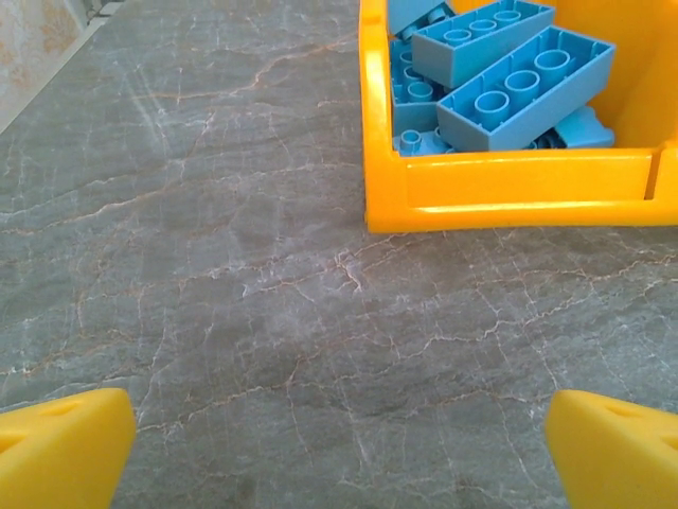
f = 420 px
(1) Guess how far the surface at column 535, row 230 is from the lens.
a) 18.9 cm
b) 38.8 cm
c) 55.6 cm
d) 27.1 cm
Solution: a
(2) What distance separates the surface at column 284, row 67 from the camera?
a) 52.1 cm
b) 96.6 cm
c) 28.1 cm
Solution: c
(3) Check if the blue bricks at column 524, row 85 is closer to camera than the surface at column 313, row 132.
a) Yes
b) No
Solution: a
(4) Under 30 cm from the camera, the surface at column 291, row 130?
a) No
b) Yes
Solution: b
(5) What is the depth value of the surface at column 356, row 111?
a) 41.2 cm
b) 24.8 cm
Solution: b
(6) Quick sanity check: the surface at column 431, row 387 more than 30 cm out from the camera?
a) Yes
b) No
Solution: b
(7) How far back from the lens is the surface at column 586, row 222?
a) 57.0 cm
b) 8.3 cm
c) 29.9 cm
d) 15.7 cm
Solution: d
